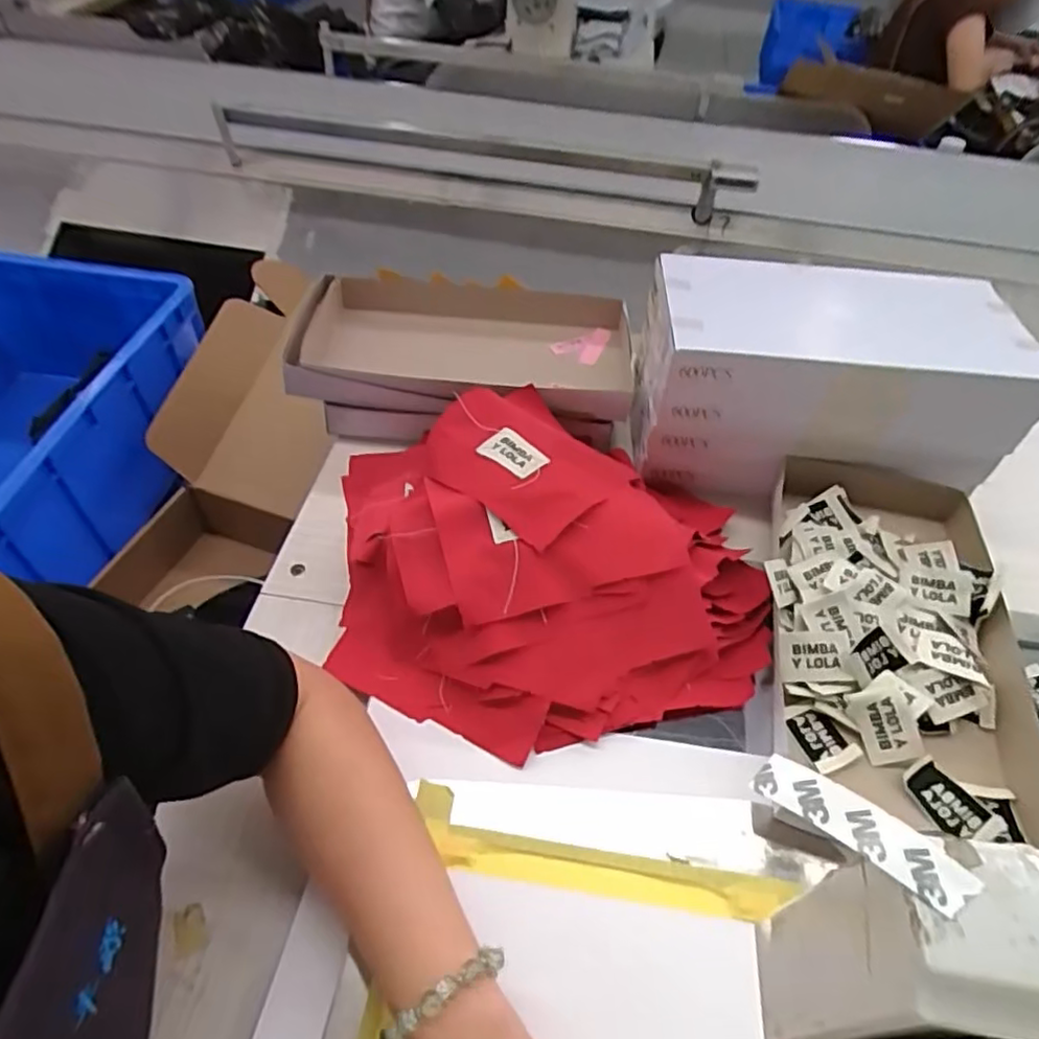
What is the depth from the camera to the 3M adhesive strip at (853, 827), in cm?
18.9
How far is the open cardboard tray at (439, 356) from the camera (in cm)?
67.6
